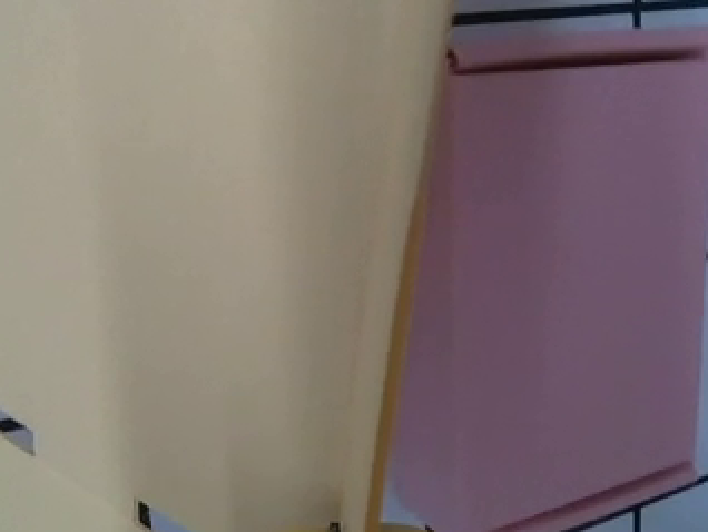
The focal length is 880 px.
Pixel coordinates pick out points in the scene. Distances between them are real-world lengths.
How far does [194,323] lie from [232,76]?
33mm

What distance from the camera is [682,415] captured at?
0.308 m

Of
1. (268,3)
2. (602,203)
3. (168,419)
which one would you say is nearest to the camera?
(268,3)

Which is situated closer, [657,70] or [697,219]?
[657,70]

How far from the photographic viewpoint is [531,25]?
11.77 inches

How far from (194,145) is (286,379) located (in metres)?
0.031

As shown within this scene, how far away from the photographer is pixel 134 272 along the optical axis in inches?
4.74

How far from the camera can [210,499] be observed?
4.60 inches

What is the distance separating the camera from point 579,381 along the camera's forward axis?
0.925 ft

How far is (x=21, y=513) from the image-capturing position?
0.486 feet

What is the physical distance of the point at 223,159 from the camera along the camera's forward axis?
0.105 metres

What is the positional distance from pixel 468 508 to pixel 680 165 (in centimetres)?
12.8

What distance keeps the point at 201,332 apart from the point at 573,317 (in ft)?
0.606

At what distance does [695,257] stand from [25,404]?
22.8 centimetres

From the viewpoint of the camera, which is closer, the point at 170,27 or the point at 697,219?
the point at 170,27

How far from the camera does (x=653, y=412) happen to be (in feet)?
0.987

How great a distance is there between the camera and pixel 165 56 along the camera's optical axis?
0.357 ft

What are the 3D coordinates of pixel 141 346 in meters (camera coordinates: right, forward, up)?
(-0.030, 0.122, -0.011)

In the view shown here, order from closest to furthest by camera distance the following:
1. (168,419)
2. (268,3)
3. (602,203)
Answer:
(268,3) → (168,419) → (602,203)

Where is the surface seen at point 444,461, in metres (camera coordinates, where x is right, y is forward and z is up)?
(0.027, 0.271, -0.060)

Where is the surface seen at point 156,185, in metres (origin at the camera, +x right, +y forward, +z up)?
(-0.026, 0.114, 0.010)

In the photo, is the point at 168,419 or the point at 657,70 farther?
the point at 657,70
